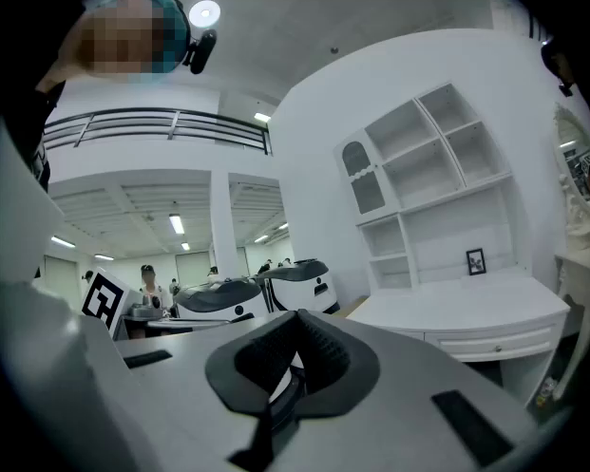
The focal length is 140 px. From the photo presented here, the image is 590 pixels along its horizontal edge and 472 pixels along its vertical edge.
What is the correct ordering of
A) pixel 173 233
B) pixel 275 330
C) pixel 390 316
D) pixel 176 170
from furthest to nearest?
pixel 173 233
pixel 176 170
pixel 390 316
pixel 275 330

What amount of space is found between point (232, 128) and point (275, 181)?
141.6 cm

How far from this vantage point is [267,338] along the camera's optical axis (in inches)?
2.90

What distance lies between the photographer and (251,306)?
0.81 meters

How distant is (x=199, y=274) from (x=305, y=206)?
491.7 centimetres

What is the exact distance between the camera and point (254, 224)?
446.7cm

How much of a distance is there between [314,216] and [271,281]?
0.91 m

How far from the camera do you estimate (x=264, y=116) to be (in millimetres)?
2528

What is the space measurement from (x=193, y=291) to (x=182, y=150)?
182.7 centimetres

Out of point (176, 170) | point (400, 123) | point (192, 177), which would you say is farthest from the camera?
point (192, 177)

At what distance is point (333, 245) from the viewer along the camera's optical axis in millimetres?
1499

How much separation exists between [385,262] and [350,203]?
1.888 feet

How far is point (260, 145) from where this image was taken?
2558 millimetres

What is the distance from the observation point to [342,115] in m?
1.25

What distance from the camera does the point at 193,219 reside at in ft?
10.53

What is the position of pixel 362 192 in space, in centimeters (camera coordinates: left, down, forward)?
(-47.6, -31.2, 94.2)

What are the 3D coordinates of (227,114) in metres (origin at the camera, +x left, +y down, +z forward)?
(1.373, -2.480, 2.287)

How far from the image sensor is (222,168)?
1.74m

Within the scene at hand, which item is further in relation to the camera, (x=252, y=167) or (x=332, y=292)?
(x=252, y=167)

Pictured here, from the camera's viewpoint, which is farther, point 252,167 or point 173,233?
point 173,233

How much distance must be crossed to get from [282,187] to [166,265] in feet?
17.32

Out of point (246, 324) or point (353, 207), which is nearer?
point (246, 324)

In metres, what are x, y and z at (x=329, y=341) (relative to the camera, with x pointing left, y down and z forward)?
(-0.020, 0.062, 0.072)
